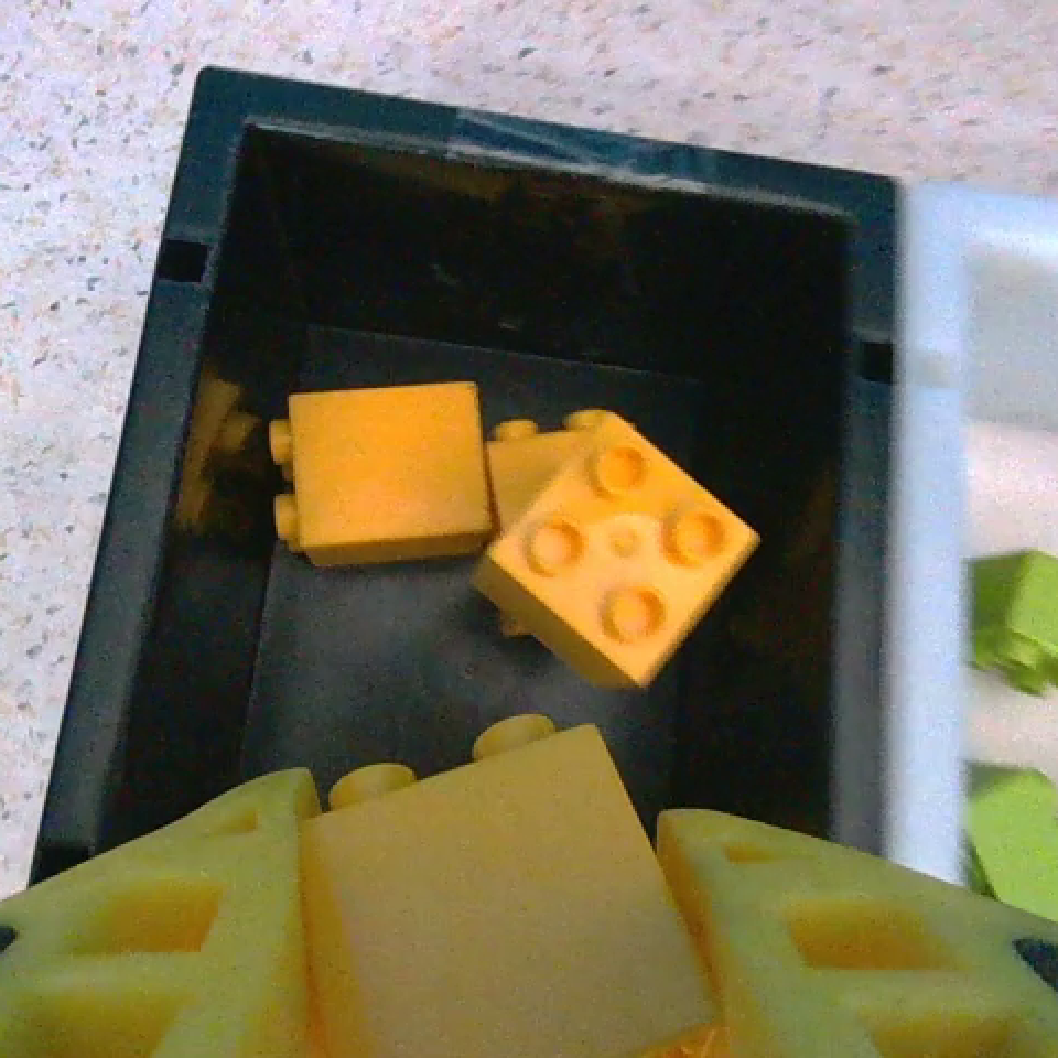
[request] Not the length, the width: how wide is the yellow lego @ (384, 463)? [cm]
[reply] 3.8
